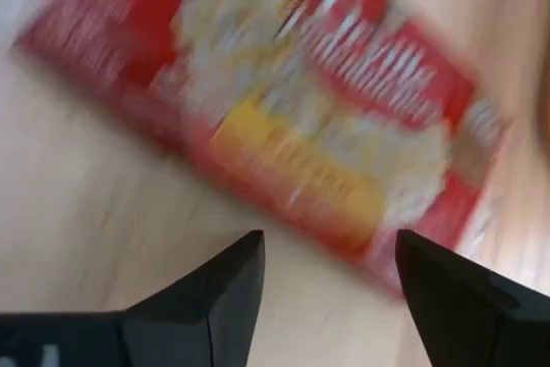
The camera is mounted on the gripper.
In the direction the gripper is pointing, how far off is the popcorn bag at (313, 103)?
18 millimetres
